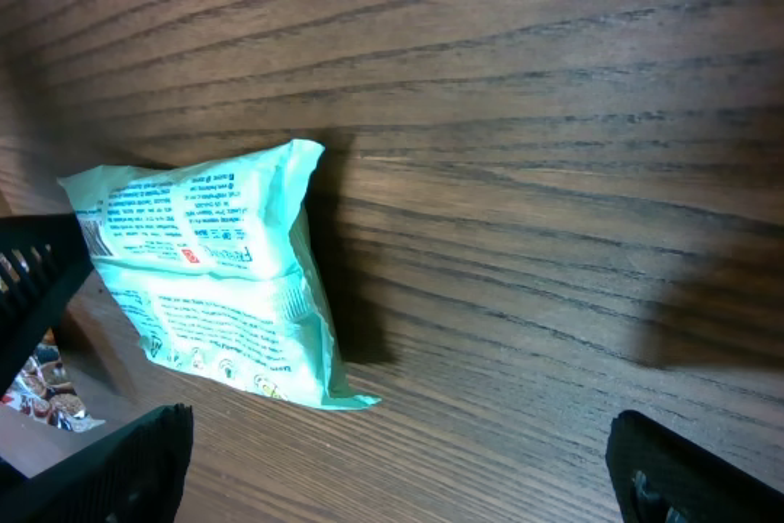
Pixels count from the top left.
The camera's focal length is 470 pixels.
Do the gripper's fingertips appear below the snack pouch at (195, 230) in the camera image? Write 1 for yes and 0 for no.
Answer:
1
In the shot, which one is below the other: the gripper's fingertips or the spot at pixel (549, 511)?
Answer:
the spot at pixel (549, 511)
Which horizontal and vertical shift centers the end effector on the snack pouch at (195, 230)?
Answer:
left by 5.6 cm / up by 2.6 cm
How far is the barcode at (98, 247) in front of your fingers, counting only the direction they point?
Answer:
8.1 cm
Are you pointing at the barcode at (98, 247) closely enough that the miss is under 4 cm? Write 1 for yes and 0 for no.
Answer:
0
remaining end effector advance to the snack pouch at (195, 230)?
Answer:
4.5 cm
